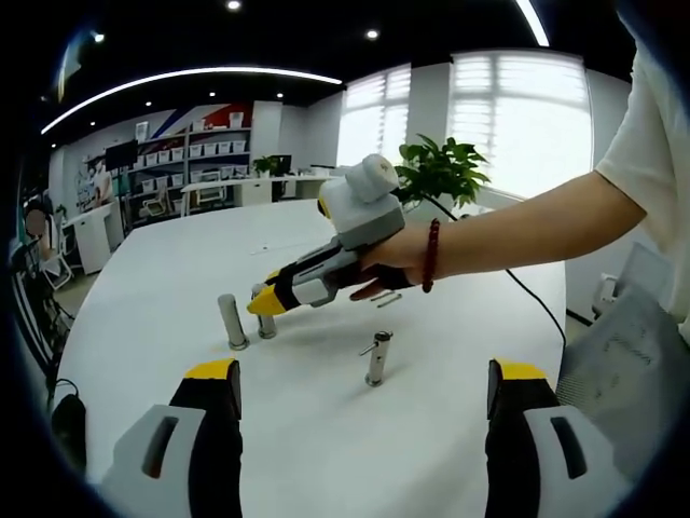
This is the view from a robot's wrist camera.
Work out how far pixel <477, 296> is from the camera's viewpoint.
0.37 m.

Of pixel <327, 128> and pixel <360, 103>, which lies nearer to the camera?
Pixel <360, 103>.

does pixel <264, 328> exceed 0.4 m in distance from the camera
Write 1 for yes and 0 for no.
0

